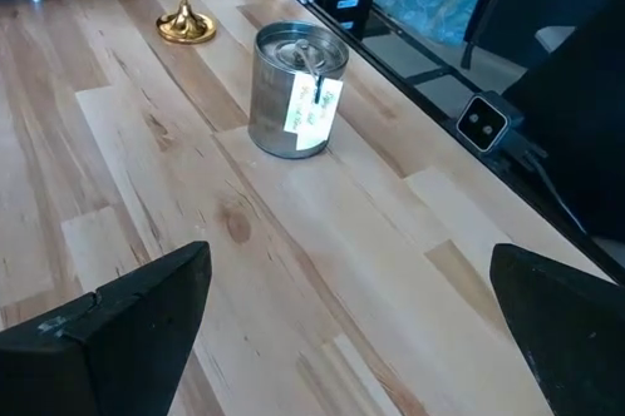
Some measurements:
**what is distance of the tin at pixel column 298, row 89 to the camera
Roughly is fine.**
It's roughly 31 centimeters from the lens.

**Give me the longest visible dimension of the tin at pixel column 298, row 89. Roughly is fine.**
I make the tin at pixel column 298, row 89 about 12 centimeters.

